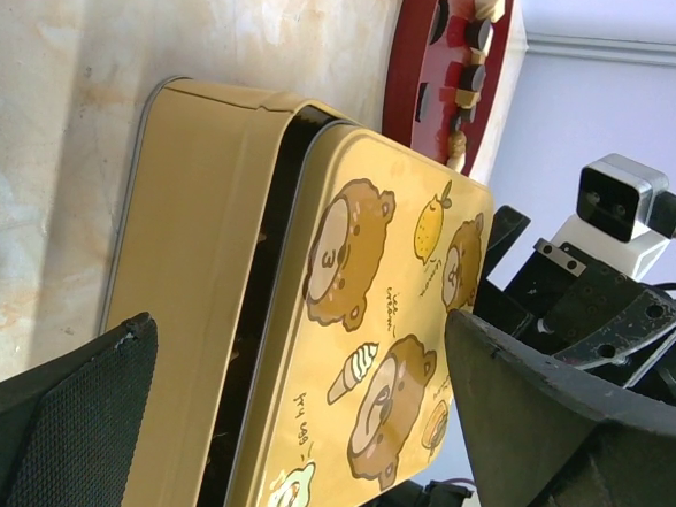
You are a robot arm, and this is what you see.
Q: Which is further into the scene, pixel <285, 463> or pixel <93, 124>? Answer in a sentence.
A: In terms of distance to the camera, between pixel <285, 463> and pixel <93, 124> the larger belongs to pixel <285, 463>.
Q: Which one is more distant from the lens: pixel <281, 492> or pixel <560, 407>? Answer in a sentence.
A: Comparing how far pixel <281, 492> and pixel <560, 407> are from the camera, the farther is pixel <281, 492>.
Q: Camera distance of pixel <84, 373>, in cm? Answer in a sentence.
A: Judging by eye, pixel <84, 373> is 9.5 cm from the camera.
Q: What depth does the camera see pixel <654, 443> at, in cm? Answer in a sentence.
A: In this image, the depth of pixel <654, 443> is roughly 6.4 cm.
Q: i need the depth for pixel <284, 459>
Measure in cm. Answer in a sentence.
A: Along the camera's viewing axis, pixel <284, 459> is 18.8 cm out.
